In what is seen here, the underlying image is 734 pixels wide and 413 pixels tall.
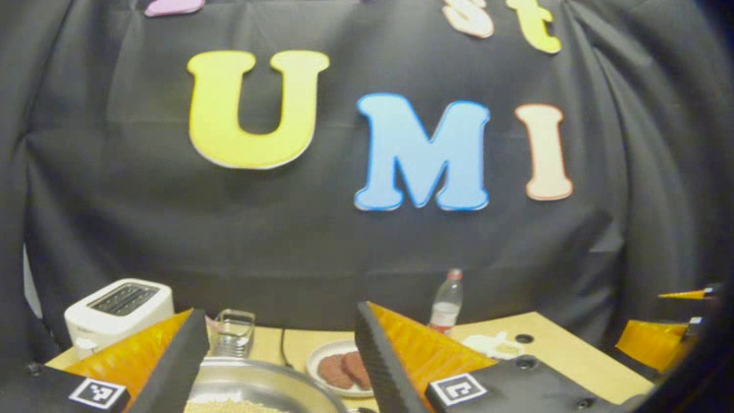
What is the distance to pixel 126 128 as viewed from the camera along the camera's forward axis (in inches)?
23.13

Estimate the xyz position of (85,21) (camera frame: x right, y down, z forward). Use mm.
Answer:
(-841, -672, 516)

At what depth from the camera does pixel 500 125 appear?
81.6 cm

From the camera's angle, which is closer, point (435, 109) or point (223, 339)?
point (223, 339)

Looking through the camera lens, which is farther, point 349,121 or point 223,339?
point 349,121

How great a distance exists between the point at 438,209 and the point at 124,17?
43.60 inches

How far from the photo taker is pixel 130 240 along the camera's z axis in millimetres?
623

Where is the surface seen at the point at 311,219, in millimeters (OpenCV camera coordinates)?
(-126, 35, 719)

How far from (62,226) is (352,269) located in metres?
0.802

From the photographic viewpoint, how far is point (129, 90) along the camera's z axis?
58.3cm

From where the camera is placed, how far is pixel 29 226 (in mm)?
499

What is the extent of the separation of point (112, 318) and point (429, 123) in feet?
2.714

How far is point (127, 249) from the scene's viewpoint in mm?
625

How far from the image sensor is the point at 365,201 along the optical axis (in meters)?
0.743

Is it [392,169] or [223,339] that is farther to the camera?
[392,169]

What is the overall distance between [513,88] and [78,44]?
1359mm

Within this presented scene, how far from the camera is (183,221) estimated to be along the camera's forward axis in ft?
2.135

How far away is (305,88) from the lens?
0.699 metres

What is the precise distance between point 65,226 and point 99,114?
1.239 feet

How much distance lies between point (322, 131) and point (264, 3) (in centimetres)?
47.2

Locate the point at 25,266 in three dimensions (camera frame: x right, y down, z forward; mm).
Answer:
(-978, 265, 499)
